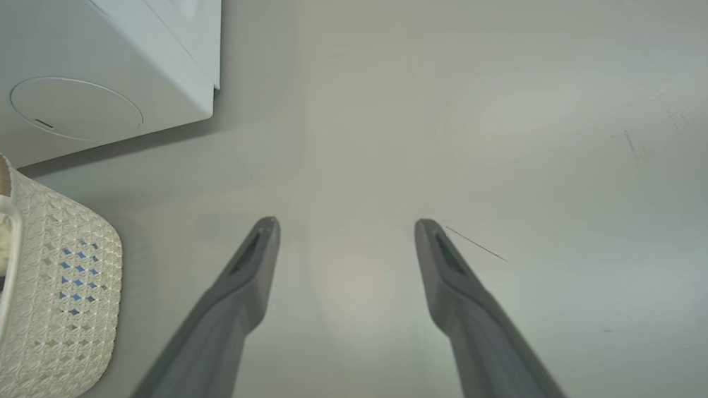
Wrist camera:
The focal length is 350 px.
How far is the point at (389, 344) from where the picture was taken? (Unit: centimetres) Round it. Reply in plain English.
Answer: The estimated depth of the point at (389, 344) from the camera is 29 centimetres.
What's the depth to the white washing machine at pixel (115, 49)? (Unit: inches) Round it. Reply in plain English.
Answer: From the lens, the white washing machine at pixel (115, 49) is about 11 inches away.
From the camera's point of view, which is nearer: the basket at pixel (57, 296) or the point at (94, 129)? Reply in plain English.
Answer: Out of the basket at pixel (57, 296) and the point at (94, 129), closest to the camera is the basket at pixel (57, 296).
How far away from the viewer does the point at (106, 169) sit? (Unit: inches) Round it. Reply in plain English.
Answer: From where the picture was taken, the point at (106, 169) is about 17 inches away.
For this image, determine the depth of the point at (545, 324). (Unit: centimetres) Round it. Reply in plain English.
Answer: From where the picture was taken, the point at (545, 324) is about 27 centimetres away.
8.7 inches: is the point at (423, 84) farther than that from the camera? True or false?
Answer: True.
